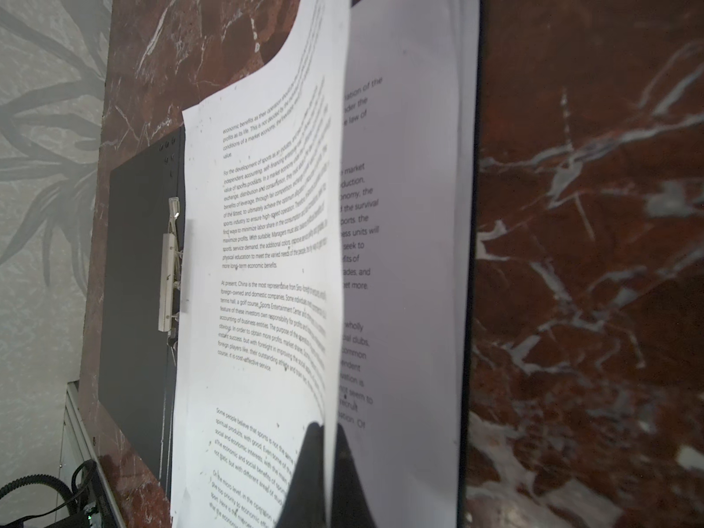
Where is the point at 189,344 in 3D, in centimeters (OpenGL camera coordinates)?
(-13.0, -6.0, -22.5)

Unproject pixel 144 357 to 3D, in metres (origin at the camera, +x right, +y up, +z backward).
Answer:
(-0.215, -0.091, -0.287)

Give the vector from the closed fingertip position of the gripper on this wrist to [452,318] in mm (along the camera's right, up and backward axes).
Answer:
(45, 34, -12)

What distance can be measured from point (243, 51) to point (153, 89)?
0.605 feet

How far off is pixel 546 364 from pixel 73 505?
57.3 cm

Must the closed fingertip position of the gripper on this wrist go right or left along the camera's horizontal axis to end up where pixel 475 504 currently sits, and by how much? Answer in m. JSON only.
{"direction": "right", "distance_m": 0.053}

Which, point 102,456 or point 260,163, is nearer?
point 260,163

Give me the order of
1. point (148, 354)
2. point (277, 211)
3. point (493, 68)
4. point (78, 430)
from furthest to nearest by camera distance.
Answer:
point (78, 430) > point (148, 354) > point (277, 211) > point (493, 68)

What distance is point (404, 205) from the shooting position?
120mm

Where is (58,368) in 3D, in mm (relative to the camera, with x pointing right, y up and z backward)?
(-565, -187, -513)

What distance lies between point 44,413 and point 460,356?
778mm

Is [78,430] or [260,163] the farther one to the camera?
[78,430]

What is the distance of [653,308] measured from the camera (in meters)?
0.087

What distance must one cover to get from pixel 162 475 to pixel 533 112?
0.350 m

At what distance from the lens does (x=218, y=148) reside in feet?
0.713

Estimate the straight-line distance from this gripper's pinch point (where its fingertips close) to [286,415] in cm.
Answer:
7.5

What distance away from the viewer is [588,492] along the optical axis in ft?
0.300

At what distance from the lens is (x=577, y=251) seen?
0.315 feet

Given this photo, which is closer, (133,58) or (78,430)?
(133,58)

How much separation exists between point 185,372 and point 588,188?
0.868 ft

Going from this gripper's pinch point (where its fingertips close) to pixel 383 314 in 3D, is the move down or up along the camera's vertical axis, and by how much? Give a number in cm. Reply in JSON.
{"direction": "up", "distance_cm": 3.2}

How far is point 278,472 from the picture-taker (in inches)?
6.29

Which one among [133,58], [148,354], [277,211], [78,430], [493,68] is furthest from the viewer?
[78,430]

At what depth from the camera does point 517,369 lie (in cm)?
10.2

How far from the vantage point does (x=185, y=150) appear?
9.77 inches

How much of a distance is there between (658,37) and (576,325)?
0.075m

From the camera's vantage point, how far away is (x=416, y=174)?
118mm
